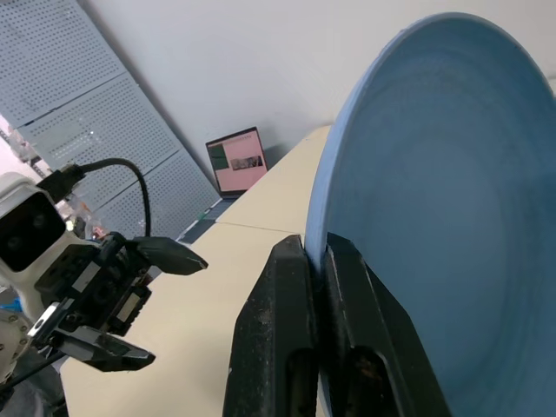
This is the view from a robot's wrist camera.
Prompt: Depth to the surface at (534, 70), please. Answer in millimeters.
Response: 154 mm or so.

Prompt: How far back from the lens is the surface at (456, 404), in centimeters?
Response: About 14.1 cm.

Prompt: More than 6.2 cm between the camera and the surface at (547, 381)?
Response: Yes

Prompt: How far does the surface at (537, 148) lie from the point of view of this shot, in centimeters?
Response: 17.1 cm, roughly.

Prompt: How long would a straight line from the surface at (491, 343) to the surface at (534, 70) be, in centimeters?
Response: Around 12.9 cm.

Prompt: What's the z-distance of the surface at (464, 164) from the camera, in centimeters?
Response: I'd estimate 15.9 cm.

